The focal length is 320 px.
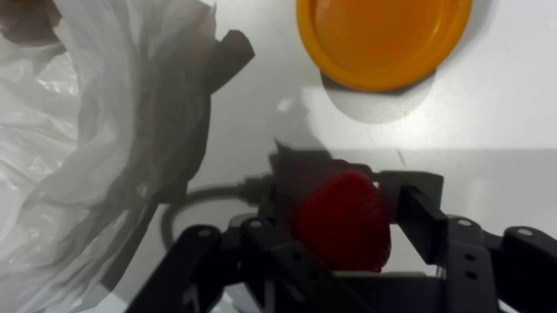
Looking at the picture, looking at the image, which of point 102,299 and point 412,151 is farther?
point 102,299

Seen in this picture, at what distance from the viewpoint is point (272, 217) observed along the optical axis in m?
0.131

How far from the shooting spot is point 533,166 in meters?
0.159

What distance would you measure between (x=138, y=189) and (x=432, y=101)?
0.465ft

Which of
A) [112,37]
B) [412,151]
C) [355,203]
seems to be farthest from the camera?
[412,151]

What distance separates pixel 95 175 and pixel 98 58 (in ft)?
0.149

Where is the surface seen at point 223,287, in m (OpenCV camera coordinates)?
(-0.021, 0.047, 0.117)

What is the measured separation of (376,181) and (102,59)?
0.133 metres

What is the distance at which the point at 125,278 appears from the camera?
193 millimetres

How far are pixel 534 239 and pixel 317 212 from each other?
0.253 ft

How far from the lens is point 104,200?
13.0 centimetres

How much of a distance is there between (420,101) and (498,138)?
0.043 m

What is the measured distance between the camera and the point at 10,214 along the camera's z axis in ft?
0.589

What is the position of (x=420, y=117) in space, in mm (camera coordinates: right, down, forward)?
(69, -20, 157)

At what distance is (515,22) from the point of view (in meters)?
0.143

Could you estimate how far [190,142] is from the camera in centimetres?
16.5

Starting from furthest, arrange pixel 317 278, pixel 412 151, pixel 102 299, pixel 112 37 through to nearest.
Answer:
pixel 102 299
pixel 412 151
pixel 112 37
pixel 317 278

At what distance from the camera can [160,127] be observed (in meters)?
0.139

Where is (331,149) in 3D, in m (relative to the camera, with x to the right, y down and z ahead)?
(0.026, -0.005, 0.164)

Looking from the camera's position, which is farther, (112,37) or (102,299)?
(102,299)

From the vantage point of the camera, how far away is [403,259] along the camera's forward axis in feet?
0.580

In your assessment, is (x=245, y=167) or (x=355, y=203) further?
(x=245, y=167)

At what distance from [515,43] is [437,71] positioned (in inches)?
1.39
